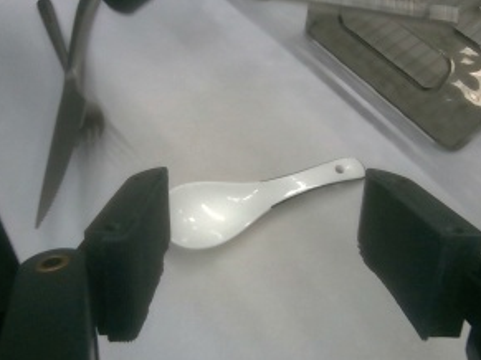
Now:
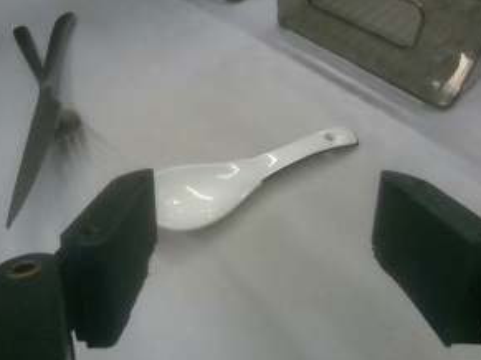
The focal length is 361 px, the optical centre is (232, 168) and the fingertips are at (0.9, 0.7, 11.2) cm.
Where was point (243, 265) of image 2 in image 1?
[246, 284]
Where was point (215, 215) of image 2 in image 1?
[225, 236]
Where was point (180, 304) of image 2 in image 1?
[187, 313]
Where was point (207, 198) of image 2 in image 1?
[219, 219]
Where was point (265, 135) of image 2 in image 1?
[279, 157]
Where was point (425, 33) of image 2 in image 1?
[448, 82]
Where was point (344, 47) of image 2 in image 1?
[367, 69]
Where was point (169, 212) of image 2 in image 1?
[183, 229]
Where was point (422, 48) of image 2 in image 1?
[443, 93]
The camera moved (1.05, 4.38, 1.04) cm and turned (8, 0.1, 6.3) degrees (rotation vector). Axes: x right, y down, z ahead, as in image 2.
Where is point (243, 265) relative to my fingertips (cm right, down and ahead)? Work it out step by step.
Same point in image 1: (246, 284)
Lens distortion: small
Without the rotation = (246, 284) rotated by (-8, -0.1, -6.3) degrees = (262, 340)
Shift in y = 340 - 265 = 75 px
Pixels from centre = 340 - 168 = 172 px
Depth = (focal length * move down - pixels from centre * move ahead) / shift = (361 * 4.38 - 172 * 1.04) / 75 = (1581.18 - 178.88) / 75 = 1402.3 / 75 = 18.7 cm
Right of the camera = (x - centre x) * depth / focal length = (243 - 232) * 18.7 / 361 = 0.6 cm
Down from the camera = (y - centre y) * depth / focal length = (265 - 168) * 18.7 / 361 = 5.0 cm
Offset = (right, down, depth) - fingertips = (0.6, 5.0, 18.7) - (0.9, 0.7, 11.2) = (-0.3, 4.3, 7.5) cm
Between the fingers? no
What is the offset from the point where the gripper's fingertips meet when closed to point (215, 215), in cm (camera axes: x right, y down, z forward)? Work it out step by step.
Same point in image 1: (225, 236)
Lens distortion: small
Without the rotation = (225, 236) rotated by (-8, -0.1, -6.3) degrees = (235, 290)
Shift in y = 290 - 215 = 75 px
Pixels from centre = 290 - 168 = 122 px
Depth = (focal length * move down - pixels from centre * move ahead) / shift = (361 * 4.38 - 122 * 1.04) / 75 = (1581.18 - 126.88) / 75 = 1454.3 / 75 = 19.4 cm
Right of the camera = (x - centre x) * depth / focal length = (215 - 232) * 19.4 / 361 = -0.9 cm
Down from the camera = (y - centre y) * depth / focal length = (215 - 168) * 19.4 / 361 = 2.5 cm
Offset = (right, down, depth) - fingertips = (-0.9, 2.5, 19.4) - (0.9, 0.7, 11.2) = (-1.8, 1.8, 8.2) cm
Between the fingers? no
